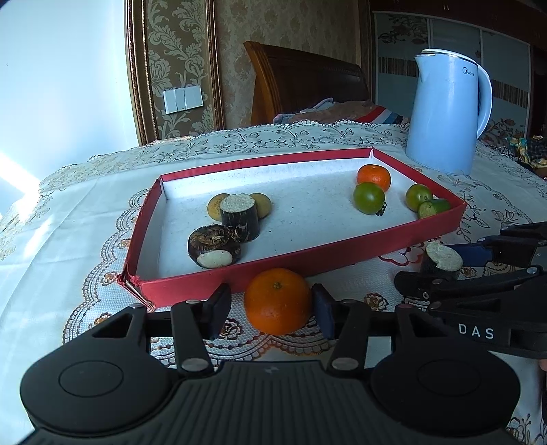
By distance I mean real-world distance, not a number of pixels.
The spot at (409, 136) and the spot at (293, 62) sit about 1137 mm from each other.
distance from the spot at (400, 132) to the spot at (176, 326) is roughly 738 mm
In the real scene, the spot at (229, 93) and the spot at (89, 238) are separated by 1042 mm, point to point.
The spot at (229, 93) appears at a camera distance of 1070 mm.
